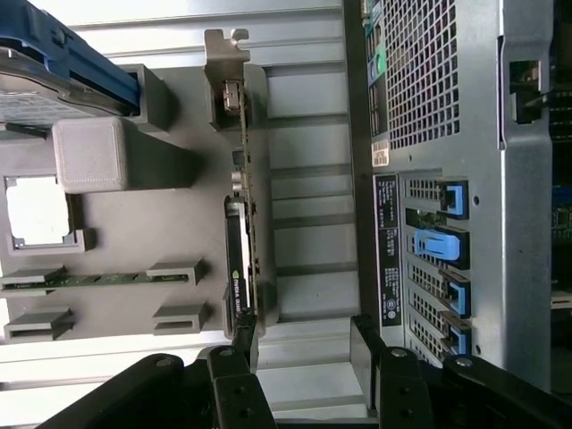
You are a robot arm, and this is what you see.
the gpu @ column 239, row 224 z distance from camera - 20.2 centimetres
line length the gpu @ column 239, row 224 to the spot at column 139, row 157 - 7.0 centimetres
depth order the spot at column 462, row 322 vs the spot at column 513, row 231 - farther - The spot at column 462, row 322
depth reading for the spot at column 504, row 223 - 11.5 centimetres
viewer distance to the spot at column 498, row 17 - 10.8 centimetres
more remote of the spot at column 187, row 121 and the spot at column 154, row 180 - The spot at column 187, row 121
